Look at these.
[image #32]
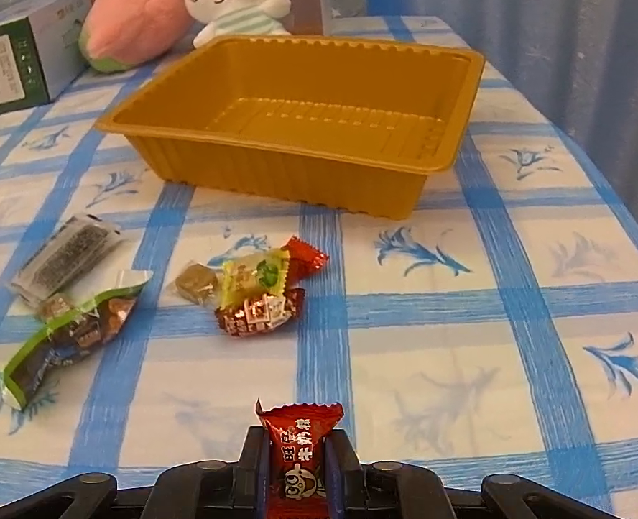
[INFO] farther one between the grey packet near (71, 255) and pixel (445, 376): the grey packet near (71, 255)
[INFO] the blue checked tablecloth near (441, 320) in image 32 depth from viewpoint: 301 mm
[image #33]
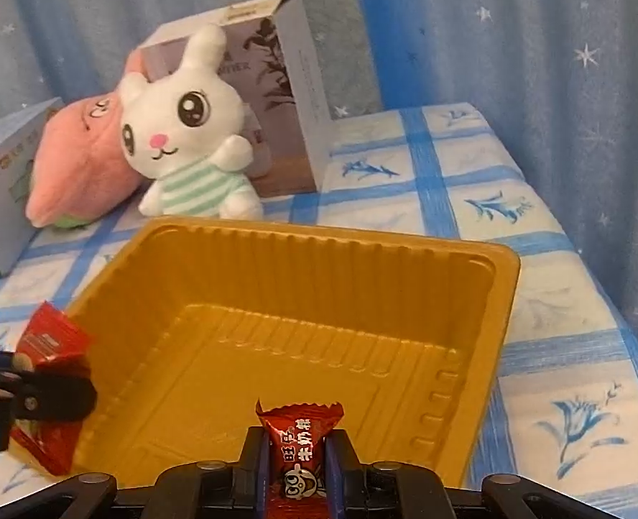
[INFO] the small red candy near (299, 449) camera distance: 124 mm
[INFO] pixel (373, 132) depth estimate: 620 mm
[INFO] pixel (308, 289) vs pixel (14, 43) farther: pixel (14, 43)
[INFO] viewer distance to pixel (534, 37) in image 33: 560 mm
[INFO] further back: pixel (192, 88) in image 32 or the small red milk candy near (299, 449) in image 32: pixel (192, 88) in image 32
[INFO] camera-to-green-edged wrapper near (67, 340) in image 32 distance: 275 mm
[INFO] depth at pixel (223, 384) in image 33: 343 mm
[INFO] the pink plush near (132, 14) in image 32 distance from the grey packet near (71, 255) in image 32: 429 mm
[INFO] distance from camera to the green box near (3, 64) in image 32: 585 mm
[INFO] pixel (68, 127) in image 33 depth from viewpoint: 543 mm
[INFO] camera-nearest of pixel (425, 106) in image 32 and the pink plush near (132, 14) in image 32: pixel (425, 106) in image 32
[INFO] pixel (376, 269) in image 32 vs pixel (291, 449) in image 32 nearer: pixel (291, 449) in image 32
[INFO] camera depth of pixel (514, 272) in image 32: 327 mm
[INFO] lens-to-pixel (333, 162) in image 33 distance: 573 mm
